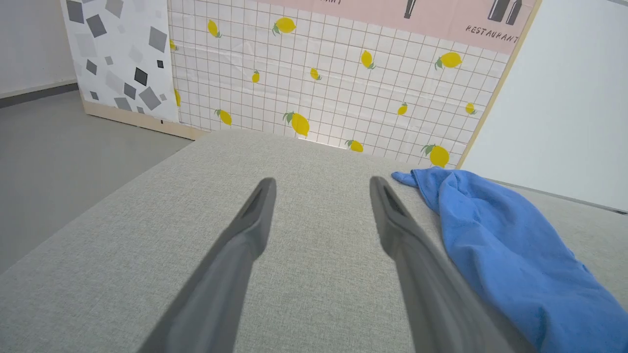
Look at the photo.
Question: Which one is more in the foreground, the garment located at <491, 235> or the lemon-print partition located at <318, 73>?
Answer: The garment is closer to the camera.

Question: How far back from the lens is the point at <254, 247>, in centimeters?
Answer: The point at <254, 247> sits about 8.2 cm away.

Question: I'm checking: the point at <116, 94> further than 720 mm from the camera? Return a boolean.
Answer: True

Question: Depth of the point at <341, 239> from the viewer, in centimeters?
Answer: It's roughly 26.6 cm from the lens.

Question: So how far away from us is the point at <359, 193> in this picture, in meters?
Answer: Depth: 0.346 m.

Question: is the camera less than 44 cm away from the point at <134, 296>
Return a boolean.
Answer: True

